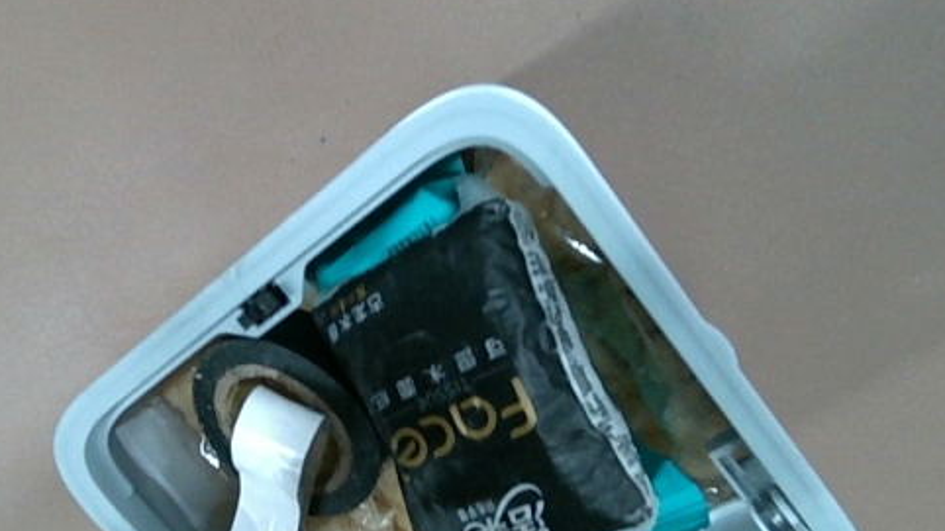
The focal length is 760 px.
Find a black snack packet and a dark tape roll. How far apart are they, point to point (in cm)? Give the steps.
Black snack packet: pixel (455, 337), depth ~ 17.3 cm
Dark tape roll: pixel (242, 365), depth ~ 18.9 cm
Gap across the image ~ 5.2 cm
Depth gap = 18.9 - 17.3 = 1.6 cm
Straight-line distance = sqrt(gap across the image**2 + depth gap**2) = sqrt(5.2**2 + 1.6**2) = 5.4 cm
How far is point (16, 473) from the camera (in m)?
0.35
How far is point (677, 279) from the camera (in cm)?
26.5
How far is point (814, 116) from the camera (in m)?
0.24
